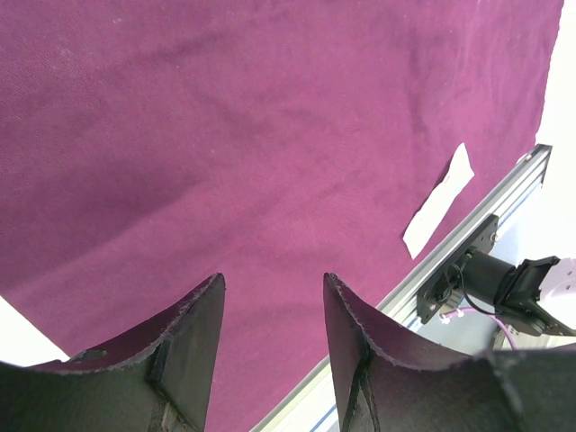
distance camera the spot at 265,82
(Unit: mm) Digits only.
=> 196
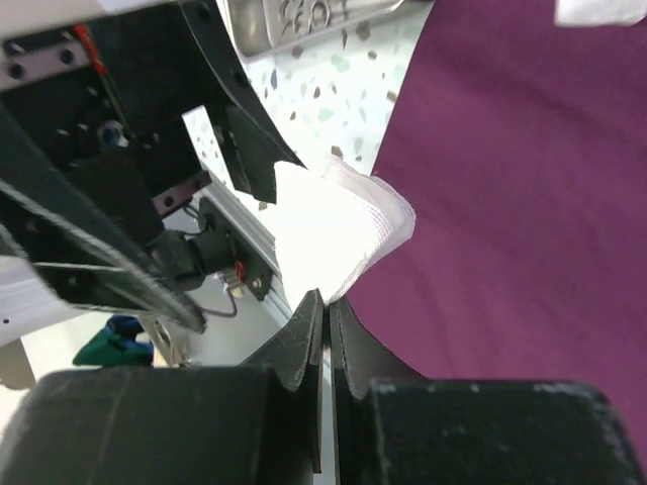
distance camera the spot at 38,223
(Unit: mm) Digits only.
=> 160
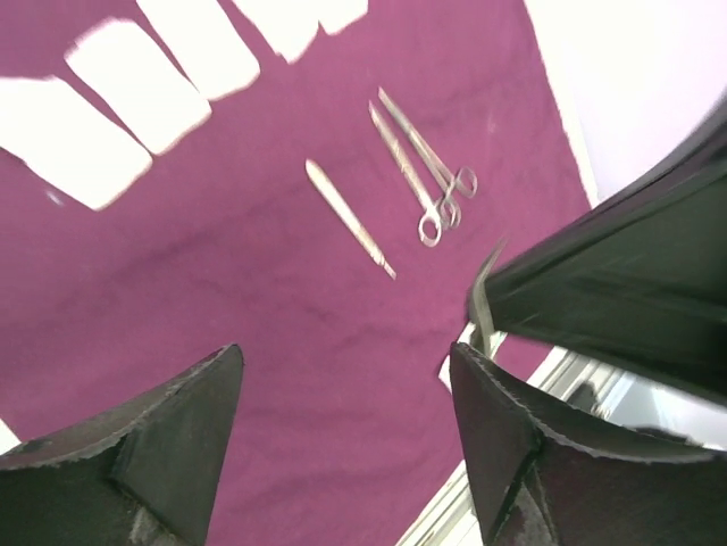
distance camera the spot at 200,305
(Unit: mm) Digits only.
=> 285
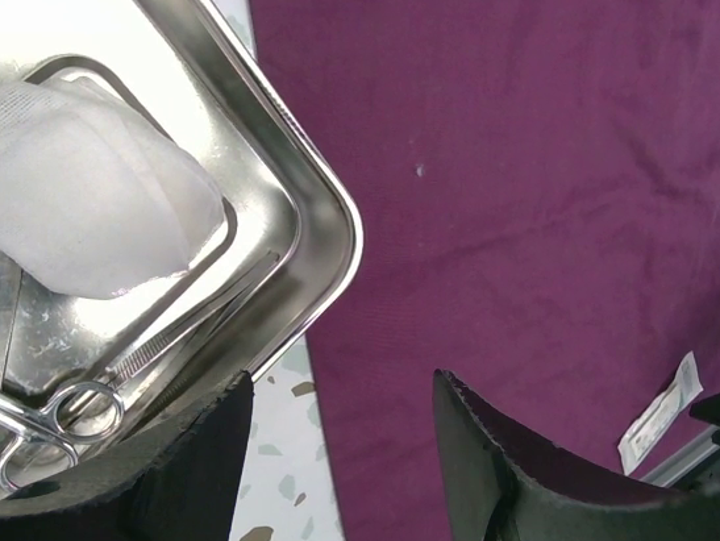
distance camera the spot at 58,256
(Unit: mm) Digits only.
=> 180
